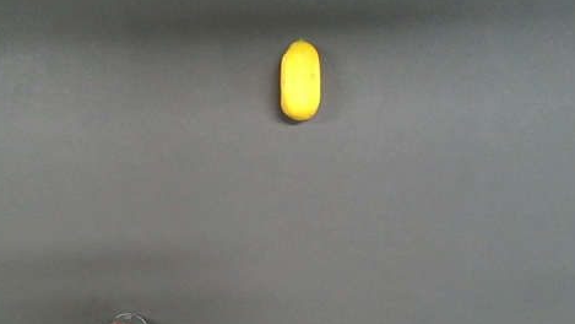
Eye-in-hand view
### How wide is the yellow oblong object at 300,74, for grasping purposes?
About 4.1 centimeters.

